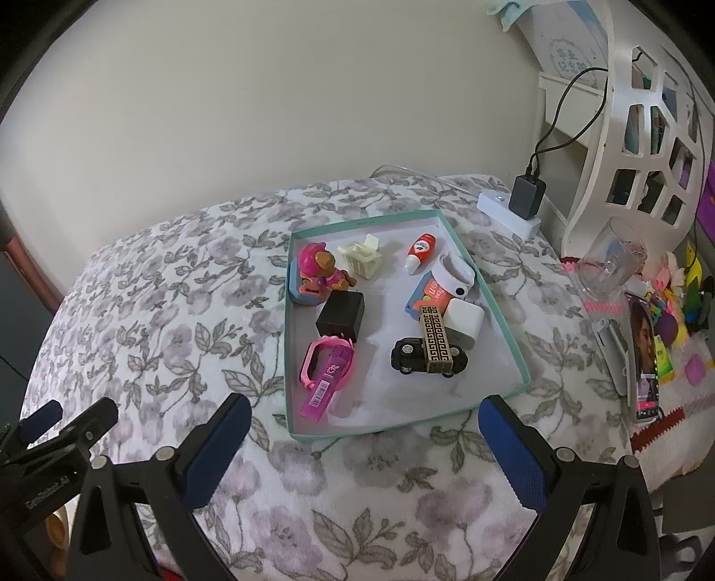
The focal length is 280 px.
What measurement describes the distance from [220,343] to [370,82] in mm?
537

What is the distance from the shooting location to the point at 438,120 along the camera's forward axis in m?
0.46

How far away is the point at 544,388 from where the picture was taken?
0.24m

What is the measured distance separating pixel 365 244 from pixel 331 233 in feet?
0.23

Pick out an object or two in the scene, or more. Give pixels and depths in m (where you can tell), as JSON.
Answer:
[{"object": "phone", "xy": [644, 358]}, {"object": "clear cup", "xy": [612, 259]}, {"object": "black cube", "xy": [342, 315], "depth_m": 0.287}, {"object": "pink watch", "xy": [327, 368], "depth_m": 0.253}, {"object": "red-and-white tube", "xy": [419, 250], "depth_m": 0.348}, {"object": "teal-rimmed tray", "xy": [504, 332], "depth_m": 0.271}]

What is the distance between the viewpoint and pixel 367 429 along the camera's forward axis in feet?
0.79

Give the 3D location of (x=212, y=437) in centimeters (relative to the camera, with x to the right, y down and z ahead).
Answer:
(-5.0, 4.1, 7.5)

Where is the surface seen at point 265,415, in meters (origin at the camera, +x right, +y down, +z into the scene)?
(-0.100, 0.105, 0.258)

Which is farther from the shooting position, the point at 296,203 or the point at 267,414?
the point at 296,203

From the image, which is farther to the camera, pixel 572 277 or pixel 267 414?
pixel 572 277

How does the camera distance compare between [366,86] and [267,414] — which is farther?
[366,86]

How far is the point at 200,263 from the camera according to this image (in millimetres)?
428

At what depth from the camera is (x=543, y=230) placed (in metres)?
0.47

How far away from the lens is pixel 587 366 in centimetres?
24.3

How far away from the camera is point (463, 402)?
24.6cm

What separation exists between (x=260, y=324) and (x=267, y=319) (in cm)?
1.1

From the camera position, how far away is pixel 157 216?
0.59 metres

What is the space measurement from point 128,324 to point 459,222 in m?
0.61
